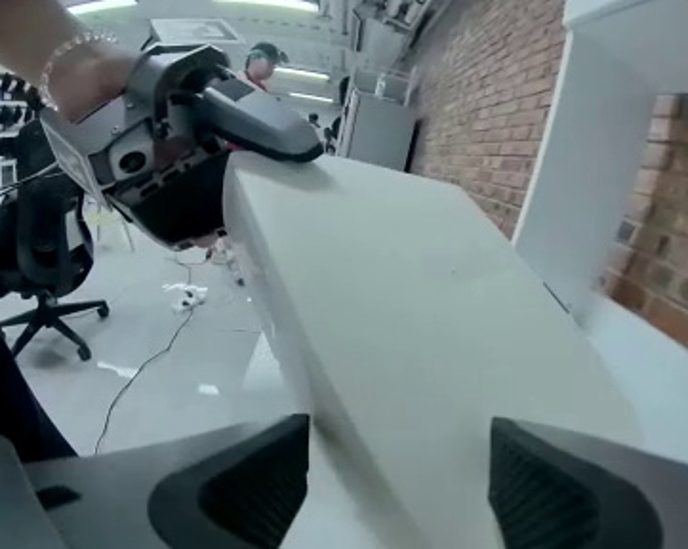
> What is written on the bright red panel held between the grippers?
The panel held there is white, not red, and no writing can be seen on it.
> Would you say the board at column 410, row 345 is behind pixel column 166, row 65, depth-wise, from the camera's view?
No.
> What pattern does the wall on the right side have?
It has rows of reddish-brown bricks with lighter mortar lines between them.
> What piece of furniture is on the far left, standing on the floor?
A black swivel chair
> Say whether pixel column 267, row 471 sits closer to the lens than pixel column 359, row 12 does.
Yes.
